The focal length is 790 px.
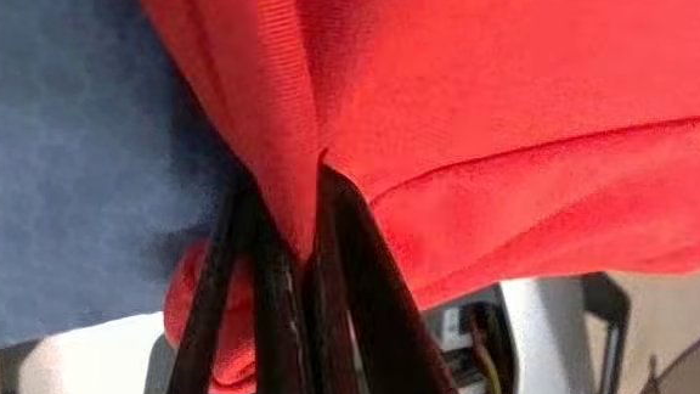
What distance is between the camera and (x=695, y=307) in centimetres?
114.1

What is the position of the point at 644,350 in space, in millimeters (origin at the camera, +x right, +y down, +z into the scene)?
(385, 206, 1132)

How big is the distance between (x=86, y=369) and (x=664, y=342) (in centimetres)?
87.0

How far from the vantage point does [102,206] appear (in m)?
0.130

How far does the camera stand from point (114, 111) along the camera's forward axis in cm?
11.5

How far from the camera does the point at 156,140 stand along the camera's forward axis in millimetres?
122

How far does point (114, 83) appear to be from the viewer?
0.111 meters

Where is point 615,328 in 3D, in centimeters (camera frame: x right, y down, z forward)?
(23.0, 11.7, 74.7)

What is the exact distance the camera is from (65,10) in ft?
0.331

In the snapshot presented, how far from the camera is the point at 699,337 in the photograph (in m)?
1.166

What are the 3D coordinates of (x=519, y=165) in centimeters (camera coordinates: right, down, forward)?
(3.3, -0.6, 16.6)

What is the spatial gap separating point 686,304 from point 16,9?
3.775 feet

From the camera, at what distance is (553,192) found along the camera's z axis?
0.569 feet

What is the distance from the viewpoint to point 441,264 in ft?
0.559
